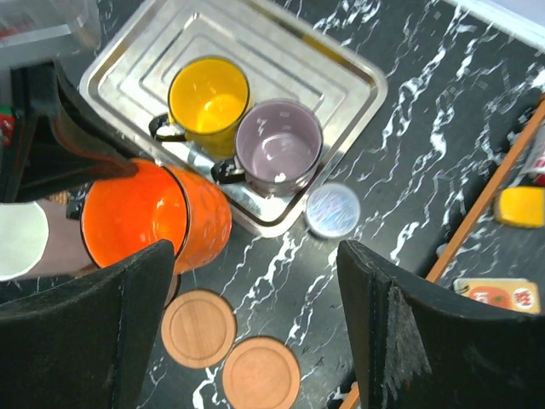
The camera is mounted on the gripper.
If the camera turned toward the red-orange cup near x=167, y=202 and badly overshot, from which edge of the view would the red-orange cup near x=167, y=202 leave, left or right?
A. right B. left
A
Scanning the image from left to right, is the red-orange cup near x=167, y=202 passed before the purple cup near x=278, y=138?
A. yes B. no
A
